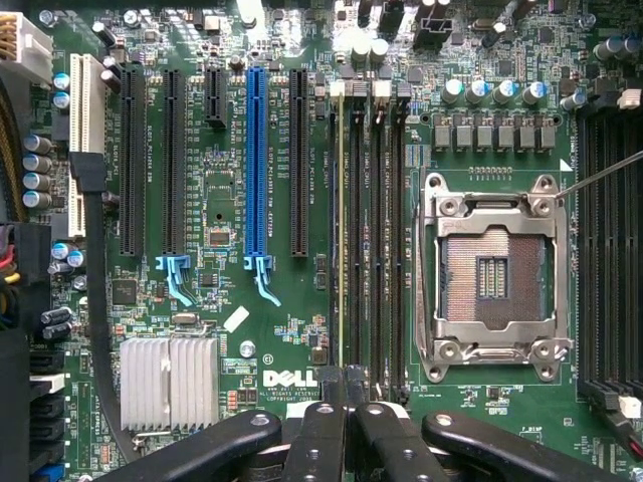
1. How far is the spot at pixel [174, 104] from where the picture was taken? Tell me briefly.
From the viewpoint of this photo, the spot at pixel [174, 104] is 7.5 inches away.
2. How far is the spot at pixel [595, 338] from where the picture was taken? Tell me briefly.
From the viewpoint of this photo, the spot at pixel [595, 338] is 7.6 inches away.
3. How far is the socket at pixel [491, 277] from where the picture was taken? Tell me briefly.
From the viewpoint of this photo, the socket at pixel [491, 277] is 7.7 inches away.
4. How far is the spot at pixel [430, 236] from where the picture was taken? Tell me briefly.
From the viewpoint of this photo, the spot at pixel [430, 236] is 7.7 inches away.
